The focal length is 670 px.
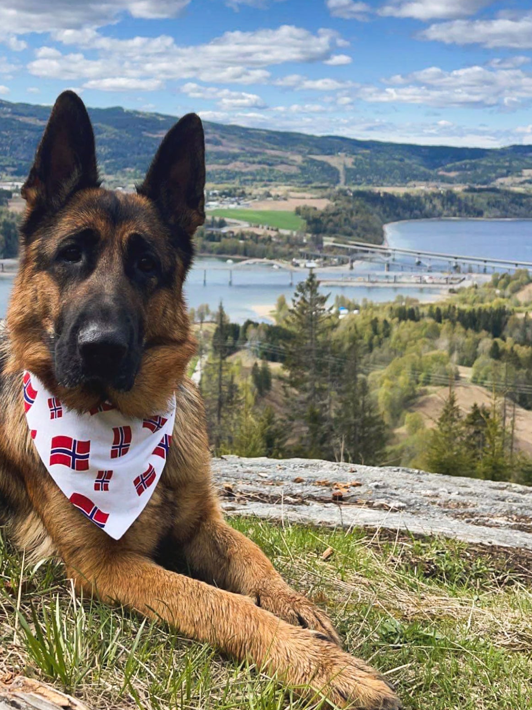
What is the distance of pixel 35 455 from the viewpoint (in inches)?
188

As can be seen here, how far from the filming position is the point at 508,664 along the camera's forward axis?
4269mm

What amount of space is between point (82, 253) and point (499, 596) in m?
4.51

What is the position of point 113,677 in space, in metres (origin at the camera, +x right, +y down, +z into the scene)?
(-0.75, 1.60, 3.27)

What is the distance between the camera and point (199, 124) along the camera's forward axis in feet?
17.2

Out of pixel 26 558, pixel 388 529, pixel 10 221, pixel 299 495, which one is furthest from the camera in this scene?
pixel 299 495

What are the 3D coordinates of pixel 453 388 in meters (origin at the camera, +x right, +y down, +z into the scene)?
(21.34, 3.81, 77.41)

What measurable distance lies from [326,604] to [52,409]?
2.49 metres

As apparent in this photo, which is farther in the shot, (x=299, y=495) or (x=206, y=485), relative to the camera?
(x=299, y=495)

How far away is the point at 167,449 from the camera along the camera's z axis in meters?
4.99

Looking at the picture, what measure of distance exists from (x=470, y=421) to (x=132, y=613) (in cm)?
6489

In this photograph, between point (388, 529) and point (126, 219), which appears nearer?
point (126, 219)

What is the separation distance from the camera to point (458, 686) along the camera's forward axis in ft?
12.9

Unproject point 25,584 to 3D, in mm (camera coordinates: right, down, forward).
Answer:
(-1514, 1448, 4151)

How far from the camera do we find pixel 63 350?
4.48 metres

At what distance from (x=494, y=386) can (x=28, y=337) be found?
6733cm

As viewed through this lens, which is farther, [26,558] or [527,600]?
[527,600]

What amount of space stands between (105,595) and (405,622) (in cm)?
220

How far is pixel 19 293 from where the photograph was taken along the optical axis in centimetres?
505

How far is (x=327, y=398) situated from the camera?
6893 centimetres

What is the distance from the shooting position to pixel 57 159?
5074 millimetres

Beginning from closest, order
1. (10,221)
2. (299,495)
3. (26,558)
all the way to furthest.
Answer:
(26,558) → (10,221) → (299,495)

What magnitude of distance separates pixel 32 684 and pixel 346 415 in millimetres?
65696
